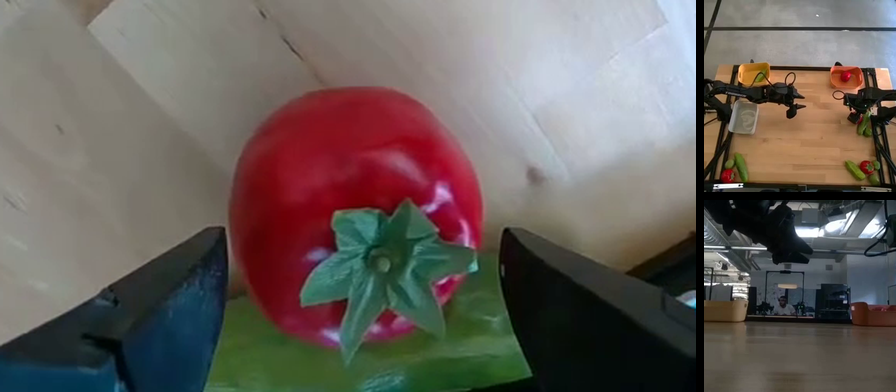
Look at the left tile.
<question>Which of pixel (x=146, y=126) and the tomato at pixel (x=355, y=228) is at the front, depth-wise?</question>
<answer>tomato at pixel (x=355, y=228)</answer>
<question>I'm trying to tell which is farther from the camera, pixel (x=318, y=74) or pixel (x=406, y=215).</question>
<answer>pixel (x=318, y=74)</answer>
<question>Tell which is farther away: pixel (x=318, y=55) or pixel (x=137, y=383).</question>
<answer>pixel (x=318, y=55)</answer>
